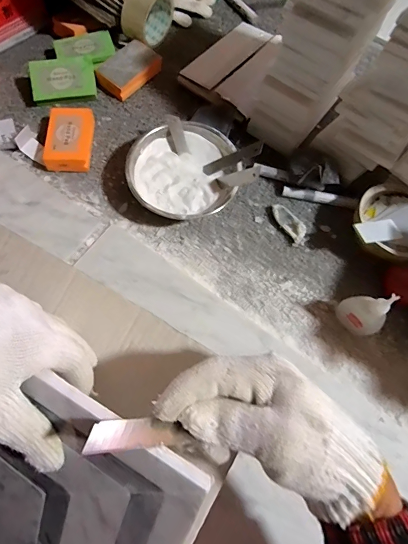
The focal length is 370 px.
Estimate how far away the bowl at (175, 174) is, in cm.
50.8
